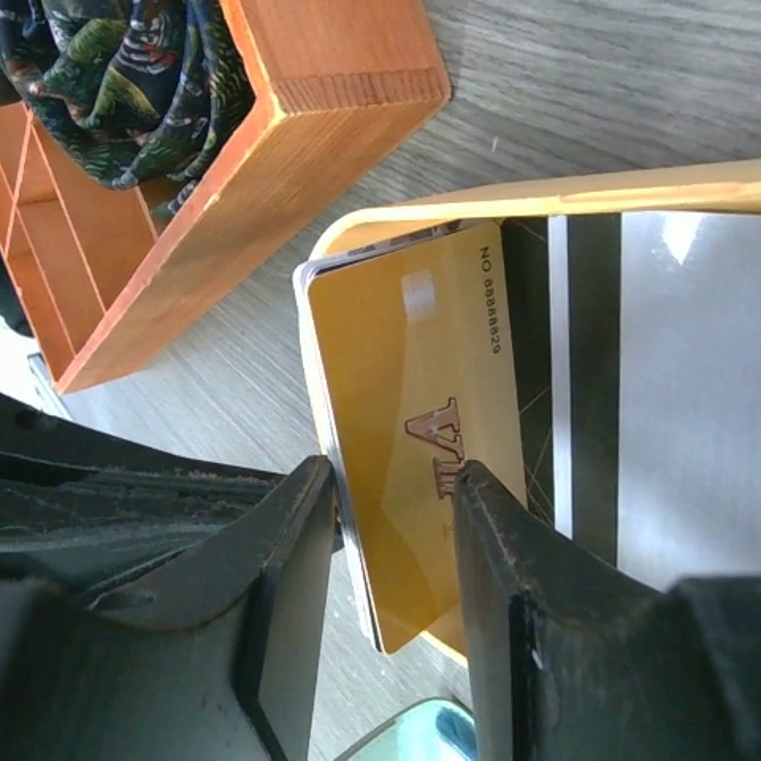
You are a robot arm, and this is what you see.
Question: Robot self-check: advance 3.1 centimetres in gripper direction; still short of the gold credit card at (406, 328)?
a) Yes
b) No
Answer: b) No

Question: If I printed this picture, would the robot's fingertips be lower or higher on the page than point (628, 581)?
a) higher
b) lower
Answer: a) higher

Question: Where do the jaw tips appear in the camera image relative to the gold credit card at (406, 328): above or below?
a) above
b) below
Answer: b) below

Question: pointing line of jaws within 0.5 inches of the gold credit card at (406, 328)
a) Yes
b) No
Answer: b) No

